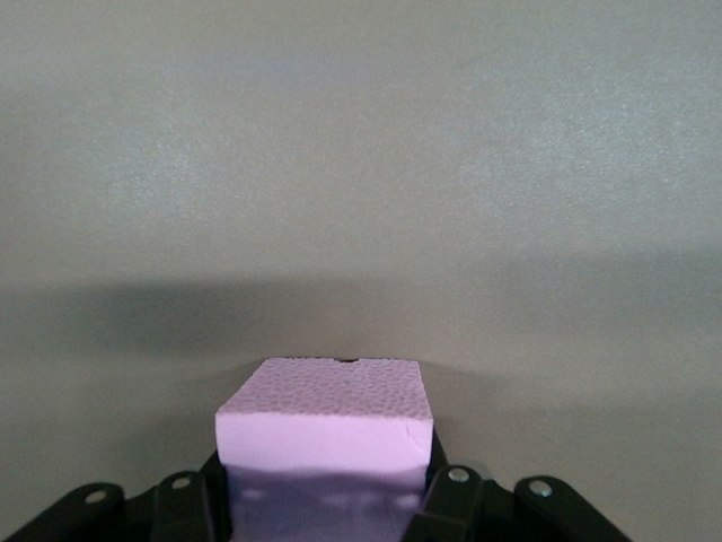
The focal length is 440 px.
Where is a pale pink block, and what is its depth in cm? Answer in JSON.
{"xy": [307, 417], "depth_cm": 11.0}
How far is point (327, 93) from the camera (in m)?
0.166
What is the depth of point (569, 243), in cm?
16.5
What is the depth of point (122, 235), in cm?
17.8
